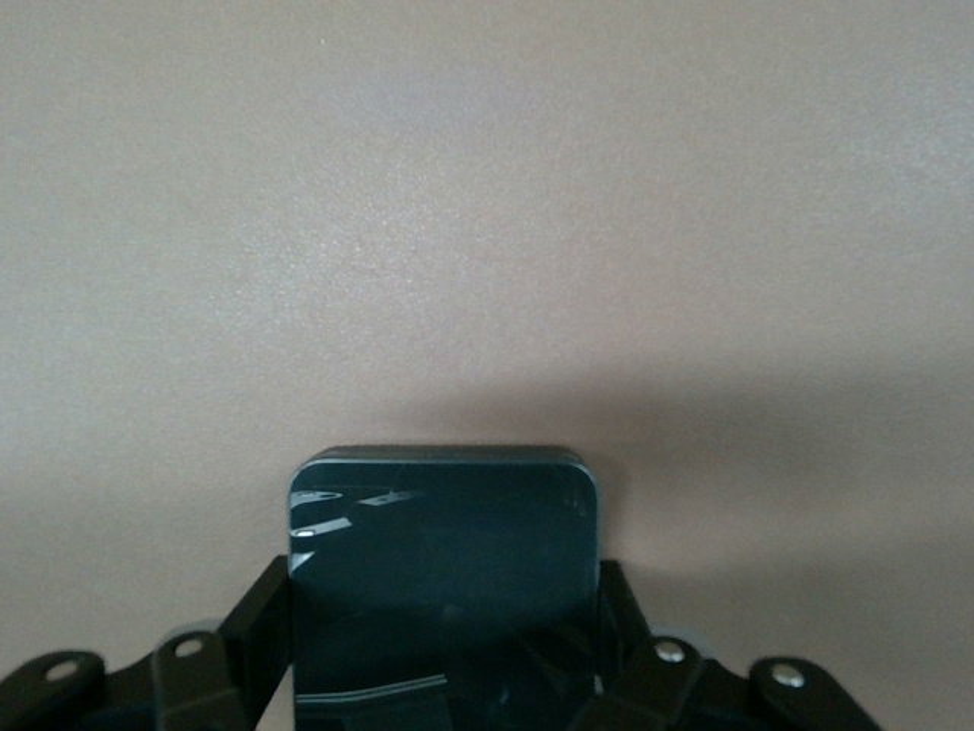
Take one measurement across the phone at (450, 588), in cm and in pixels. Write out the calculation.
True span: about 6.9 cm
Edges: (292, 588), (597, 588)
Apparent span = 597 - 292 = 305 px
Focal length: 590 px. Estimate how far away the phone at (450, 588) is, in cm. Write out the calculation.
Distance from the camera = focal length * true span / apparent span = 590 * 6.9 / 305 = 13.3 cm
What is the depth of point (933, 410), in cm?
14.0
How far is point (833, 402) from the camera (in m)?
0.142
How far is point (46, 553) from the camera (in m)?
0.163
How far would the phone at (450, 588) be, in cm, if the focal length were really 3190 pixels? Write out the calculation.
Distance from the camera = focal length * true span / apparent span = 3190 * 6.9 / 305 = 72.2 cm
